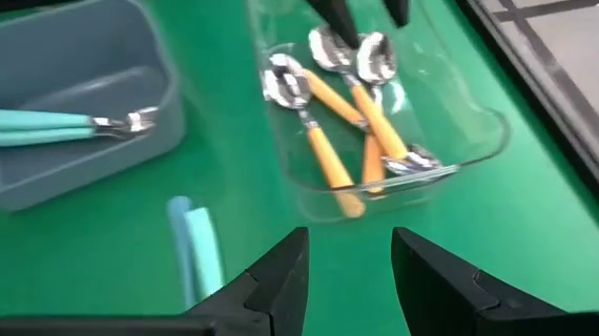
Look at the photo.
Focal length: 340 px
Input: So in this shot, is the metal spoon located at (284,79) right or left of the teal handle located at (8,120)?
Output: right
Input: So if the arm pushes the gripper 20 inches forward, do the fingertips end up past the teal handle located at (8,120) or not? Return a boolean.
Output: true
